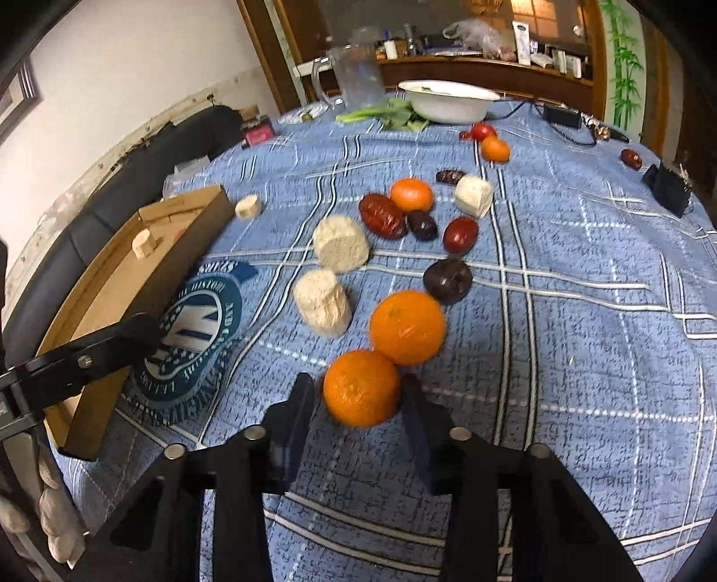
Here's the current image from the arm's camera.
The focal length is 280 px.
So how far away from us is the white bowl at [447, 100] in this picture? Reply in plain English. Approximately 27 centimeters.
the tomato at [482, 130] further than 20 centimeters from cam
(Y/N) Y
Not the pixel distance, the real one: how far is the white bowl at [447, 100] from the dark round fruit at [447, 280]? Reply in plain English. It's about 30 centimeters.
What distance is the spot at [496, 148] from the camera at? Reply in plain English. 22 centimeters, roughly.
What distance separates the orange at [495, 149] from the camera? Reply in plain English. That's 22 centimeters.
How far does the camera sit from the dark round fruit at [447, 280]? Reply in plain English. Estimated at 14 centimeters.
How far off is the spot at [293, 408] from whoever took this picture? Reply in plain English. Roughly 9 centimeters.
